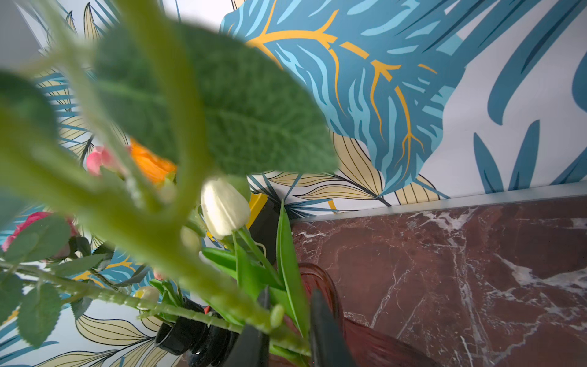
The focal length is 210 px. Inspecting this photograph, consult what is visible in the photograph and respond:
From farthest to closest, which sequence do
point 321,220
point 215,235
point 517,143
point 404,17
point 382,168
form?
point 321,220, point 382,168, point 517,143, point 404,17, point 215,235

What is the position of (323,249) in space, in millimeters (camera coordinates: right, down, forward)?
(87, 160, 516)

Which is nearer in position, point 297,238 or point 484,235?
point 484,235

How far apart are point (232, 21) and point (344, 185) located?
14.94 inches

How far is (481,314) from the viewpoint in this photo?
241mm

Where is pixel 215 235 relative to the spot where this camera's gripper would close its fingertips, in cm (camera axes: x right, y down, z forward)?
(-5.6, -1.1, 6.2)

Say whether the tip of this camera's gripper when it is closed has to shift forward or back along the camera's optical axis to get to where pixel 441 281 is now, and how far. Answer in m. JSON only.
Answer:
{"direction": "forward", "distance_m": 0.195}

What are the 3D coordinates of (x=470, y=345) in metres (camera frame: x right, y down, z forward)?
(0.205, 0.173, 0.231)

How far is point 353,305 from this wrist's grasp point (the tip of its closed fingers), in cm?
33.0

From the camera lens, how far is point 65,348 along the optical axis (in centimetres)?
60.7

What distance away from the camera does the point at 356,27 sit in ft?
0.89

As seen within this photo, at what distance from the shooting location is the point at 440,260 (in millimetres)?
307

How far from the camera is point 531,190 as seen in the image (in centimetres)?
29.1

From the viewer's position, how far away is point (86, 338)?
63.4 cm

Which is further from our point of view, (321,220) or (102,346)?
(102,346)

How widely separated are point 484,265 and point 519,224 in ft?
0.22

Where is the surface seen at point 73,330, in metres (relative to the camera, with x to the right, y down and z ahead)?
(-0.649, 0.422, 0.621)

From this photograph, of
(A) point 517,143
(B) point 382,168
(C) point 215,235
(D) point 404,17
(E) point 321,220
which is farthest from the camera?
(E) point 321,220

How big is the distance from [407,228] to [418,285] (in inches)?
3.86

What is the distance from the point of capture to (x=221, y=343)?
0.45m

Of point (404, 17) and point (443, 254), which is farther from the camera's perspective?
point (443, 254)

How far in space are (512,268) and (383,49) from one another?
0.975ft

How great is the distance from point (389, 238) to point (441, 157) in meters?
0.16

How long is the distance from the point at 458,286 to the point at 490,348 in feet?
0.21

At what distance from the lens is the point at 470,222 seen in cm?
31.1

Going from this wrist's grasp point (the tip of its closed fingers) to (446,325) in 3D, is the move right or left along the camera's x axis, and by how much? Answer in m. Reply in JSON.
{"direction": "right", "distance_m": 0.197}

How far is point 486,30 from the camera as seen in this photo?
0.713ft
